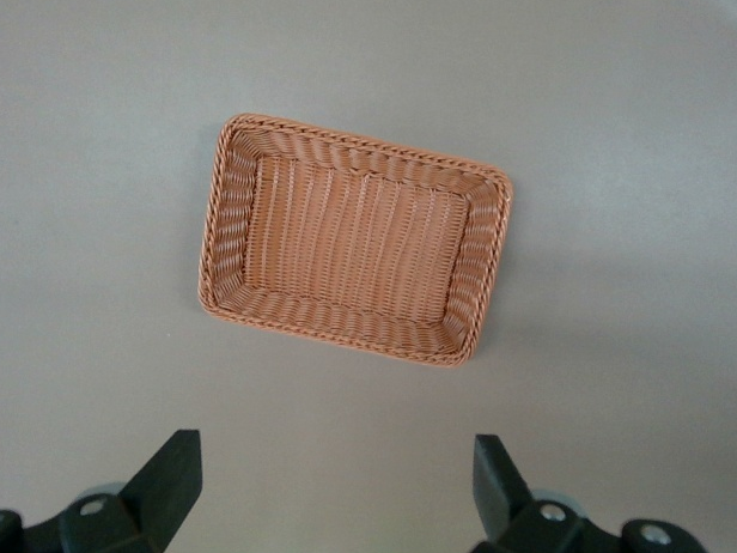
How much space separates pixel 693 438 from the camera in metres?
0.640

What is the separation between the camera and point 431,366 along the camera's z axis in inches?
24.80

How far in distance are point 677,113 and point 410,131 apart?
330 millimetres

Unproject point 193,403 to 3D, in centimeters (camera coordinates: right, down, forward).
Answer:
(-24.5, 17.9, 64.4)

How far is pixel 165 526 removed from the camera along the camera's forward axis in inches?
4.92

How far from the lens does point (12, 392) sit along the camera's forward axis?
2.116 feet

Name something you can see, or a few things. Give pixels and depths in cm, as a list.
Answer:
- brown basket [220,249]: 56.6 cm

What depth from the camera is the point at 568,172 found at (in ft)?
1.925

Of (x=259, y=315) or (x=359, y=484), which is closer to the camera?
(x=259, y=315)

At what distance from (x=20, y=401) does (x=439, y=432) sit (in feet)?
1.947

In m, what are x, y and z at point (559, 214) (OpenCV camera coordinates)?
(0.245, -0.079, 0.596)

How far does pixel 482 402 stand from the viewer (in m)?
0.637

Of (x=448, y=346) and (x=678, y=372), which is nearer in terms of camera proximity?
(x=448, y=346)

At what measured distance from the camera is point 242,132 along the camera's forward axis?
53.6 centimetres

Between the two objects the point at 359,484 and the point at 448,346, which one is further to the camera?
the point at 359,484

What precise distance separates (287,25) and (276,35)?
0.017 metres

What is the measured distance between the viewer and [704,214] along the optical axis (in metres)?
0.592

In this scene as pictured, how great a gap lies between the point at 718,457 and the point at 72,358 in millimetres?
914
